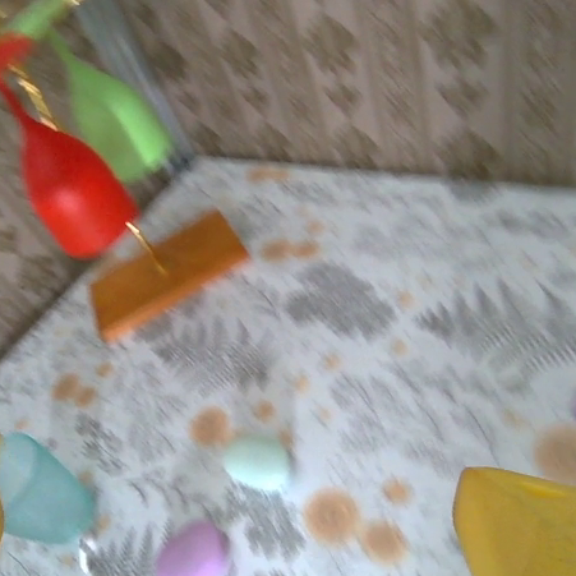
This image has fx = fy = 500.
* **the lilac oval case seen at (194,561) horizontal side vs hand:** Left
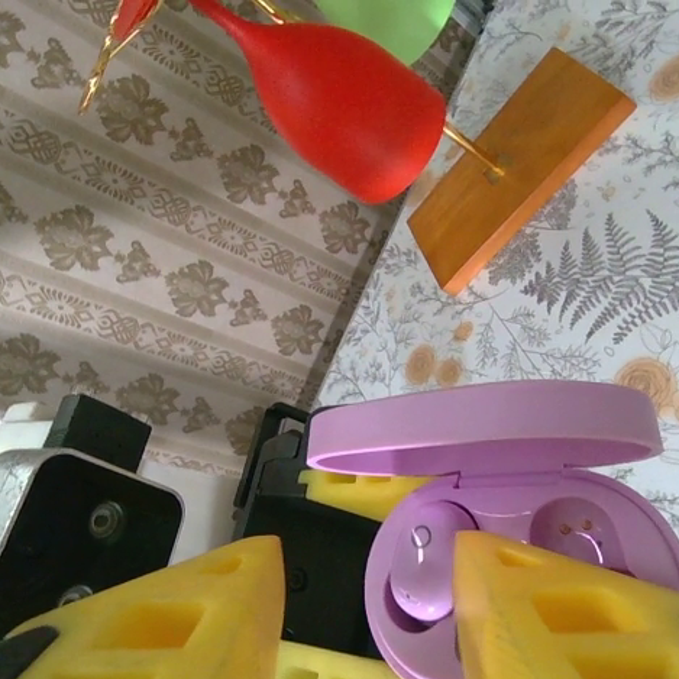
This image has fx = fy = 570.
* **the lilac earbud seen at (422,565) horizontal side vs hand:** Right
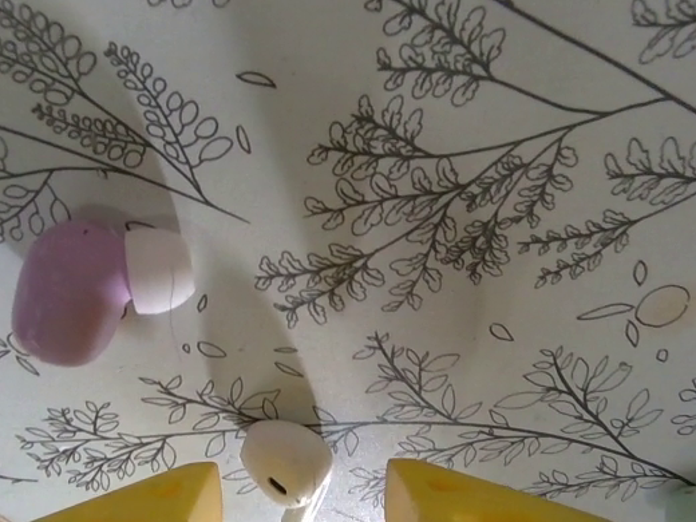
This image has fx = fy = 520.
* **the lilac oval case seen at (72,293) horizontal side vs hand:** Left
